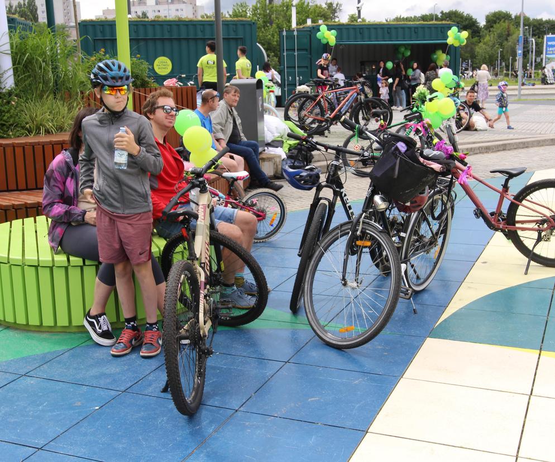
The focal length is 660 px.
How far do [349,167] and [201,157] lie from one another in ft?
3.92

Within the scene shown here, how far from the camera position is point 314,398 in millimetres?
3711

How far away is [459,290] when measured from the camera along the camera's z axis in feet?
18.1

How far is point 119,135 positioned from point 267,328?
182cm

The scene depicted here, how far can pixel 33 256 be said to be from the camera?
15.2 feet

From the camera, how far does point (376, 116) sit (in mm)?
7234

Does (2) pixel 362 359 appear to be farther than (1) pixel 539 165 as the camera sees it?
No

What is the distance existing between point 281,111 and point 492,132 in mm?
8942

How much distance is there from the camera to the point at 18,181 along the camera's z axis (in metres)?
6.50

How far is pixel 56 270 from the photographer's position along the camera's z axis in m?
4.59

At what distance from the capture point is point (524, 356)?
4.21 metres

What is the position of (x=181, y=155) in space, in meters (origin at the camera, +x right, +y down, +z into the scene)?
(-0.92, -0.72, 6.33)

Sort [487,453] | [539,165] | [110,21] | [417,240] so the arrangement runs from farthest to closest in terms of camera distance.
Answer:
[110,21]
[539,165]
[417,240]
[487,453]

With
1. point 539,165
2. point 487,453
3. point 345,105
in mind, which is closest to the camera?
point 487,453

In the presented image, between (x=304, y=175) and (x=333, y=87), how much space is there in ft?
36.9

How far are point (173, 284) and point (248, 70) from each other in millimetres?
13608

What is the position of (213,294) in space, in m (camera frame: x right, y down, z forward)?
(-0.41, 0.41, 4.26)

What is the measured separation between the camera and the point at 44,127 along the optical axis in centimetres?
707

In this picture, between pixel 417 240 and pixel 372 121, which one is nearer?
pixel 417 240

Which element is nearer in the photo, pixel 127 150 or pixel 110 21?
pixel 127 150

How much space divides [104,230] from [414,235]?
7.98ft

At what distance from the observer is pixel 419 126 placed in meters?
8.93

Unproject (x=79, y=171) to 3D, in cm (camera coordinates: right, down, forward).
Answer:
(-134, -41, 450)
